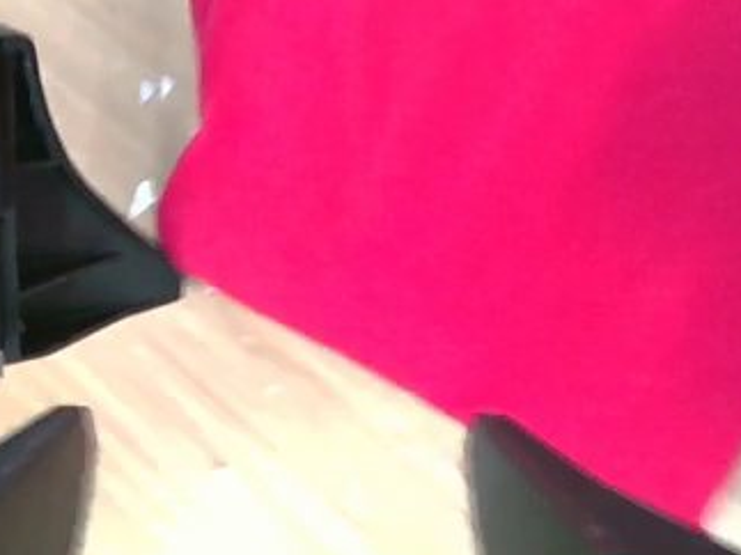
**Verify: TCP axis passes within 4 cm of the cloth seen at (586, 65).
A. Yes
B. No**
B

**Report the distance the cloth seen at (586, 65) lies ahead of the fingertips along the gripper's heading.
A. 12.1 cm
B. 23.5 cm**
A

